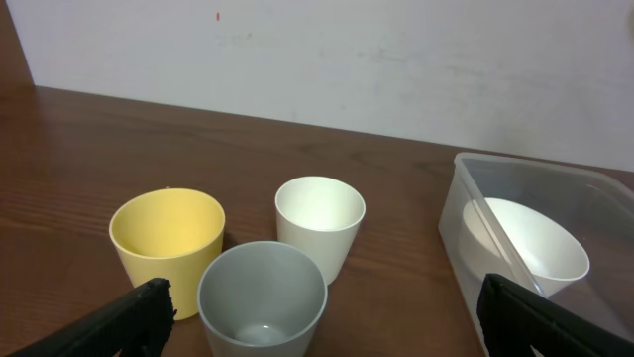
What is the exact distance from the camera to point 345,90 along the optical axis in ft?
1.885

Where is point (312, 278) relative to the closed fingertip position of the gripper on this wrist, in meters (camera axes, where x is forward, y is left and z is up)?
(0.120, 0.004, -0.032)

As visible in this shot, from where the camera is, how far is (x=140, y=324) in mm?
83

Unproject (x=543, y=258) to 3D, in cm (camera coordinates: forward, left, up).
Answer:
(34.2, -23.9, -8.5)

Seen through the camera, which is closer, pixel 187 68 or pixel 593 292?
pixel 593 292

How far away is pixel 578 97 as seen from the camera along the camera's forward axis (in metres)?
0.558

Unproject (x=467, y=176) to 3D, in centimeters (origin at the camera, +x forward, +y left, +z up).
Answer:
(32.3, -14.8, 0.3)

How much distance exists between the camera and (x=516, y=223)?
36.7 cm

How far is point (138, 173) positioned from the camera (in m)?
0.414

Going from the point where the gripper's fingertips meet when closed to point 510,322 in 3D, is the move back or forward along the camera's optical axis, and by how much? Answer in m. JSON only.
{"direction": "back", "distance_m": 0.022}

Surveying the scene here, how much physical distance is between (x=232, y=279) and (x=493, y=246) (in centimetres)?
21.6

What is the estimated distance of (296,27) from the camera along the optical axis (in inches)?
20.69

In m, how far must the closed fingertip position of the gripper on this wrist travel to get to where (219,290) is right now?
0.143

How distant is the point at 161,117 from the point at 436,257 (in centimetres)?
49.3

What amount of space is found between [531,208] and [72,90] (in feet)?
2.564

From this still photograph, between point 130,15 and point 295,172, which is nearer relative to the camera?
point 295,172

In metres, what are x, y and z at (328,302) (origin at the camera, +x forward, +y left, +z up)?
(0.288, -0.007, -0.111)

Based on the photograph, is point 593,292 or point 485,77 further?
point 485,77

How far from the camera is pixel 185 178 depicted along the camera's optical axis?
417 mm

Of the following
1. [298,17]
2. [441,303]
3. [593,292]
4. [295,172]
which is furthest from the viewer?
[298,17]

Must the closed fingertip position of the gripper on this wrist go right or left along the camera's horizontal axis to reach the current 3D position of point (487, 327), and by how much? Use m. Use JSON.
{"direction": "right", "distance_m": 0.045}

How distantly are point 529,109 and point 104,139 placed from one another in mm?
707

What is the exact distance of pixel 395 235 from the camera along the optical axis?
0.379 metres

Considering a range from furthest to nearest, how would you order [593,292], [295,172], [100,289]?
[295,172]
[593,292]
[100,289]

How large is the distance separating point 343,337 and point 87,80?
642 mm

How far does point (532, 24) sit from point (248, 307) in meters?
0.579

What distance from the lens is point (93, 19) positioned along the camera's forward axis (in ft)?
1.765
